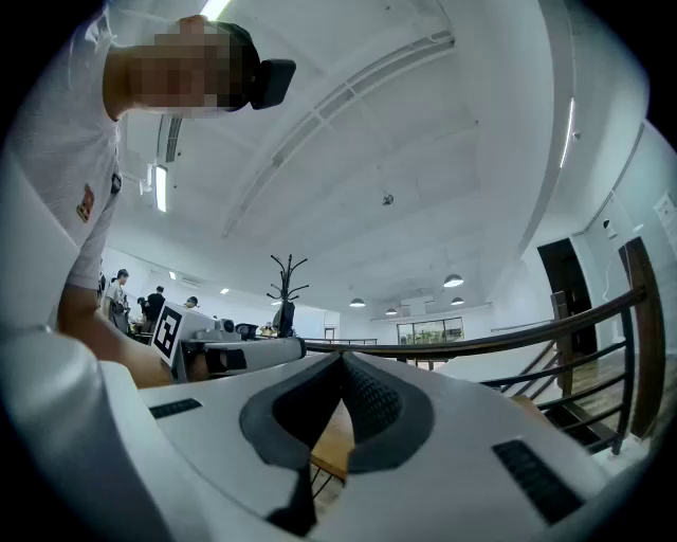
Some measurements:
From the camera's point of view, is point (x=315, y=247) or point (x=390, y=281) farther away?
Point (x=390, y=281) lies farther out.
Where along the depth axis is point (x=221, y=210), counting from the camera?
It's roughly 3.64 meters from the lens.
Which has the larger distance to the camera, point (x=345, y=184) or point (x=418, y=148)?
Point (x=345, y=184) is further away.
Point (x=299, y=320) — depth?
Maybe 7.89 meters.
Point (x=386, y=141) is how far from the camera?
2.25 meters or so.
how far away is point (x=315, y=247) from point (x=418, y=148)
They're about 3.91 meters apart.
